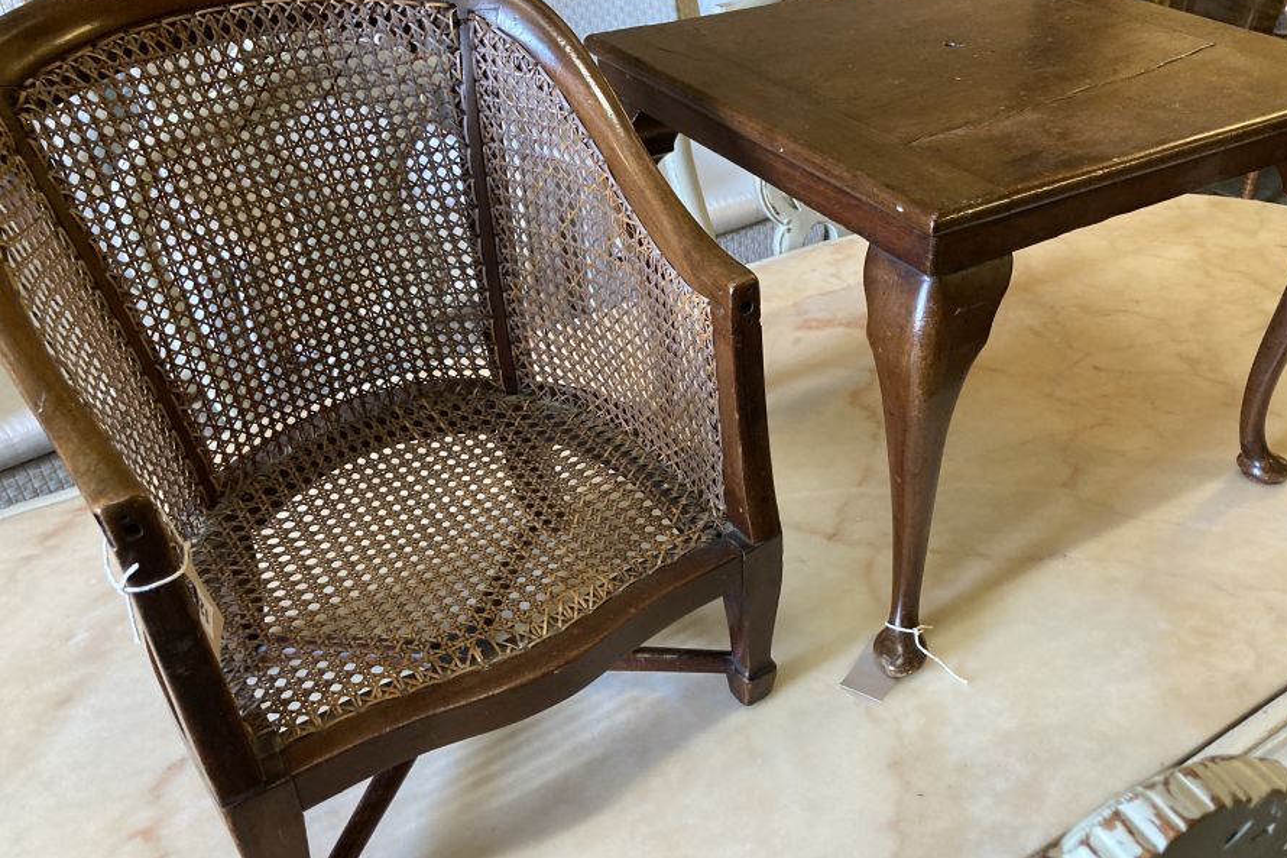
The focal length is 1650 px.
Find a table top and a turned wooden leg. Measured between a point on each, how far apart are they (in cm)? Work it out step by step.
Table top: at (988, 106), depth ≈ 111.4 cm
Turned wooden leg: at (920, 405), depth ≈ 104.1 cm
Offset across the image ≈ 21.1 cm
Depth offset = 111.4 − 104.1 = 7.3 cm
Distance = √(offset across the image² + depth offset²) = √(21.1² + 7.3²) = 22.3 cm
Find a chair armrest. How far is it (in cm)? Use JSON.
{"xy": [644, 253], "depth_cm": 107.3}
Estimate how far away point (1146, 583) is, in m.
1.25
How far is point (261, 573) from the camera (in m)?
1.06
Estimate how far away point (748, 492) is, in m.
1.05
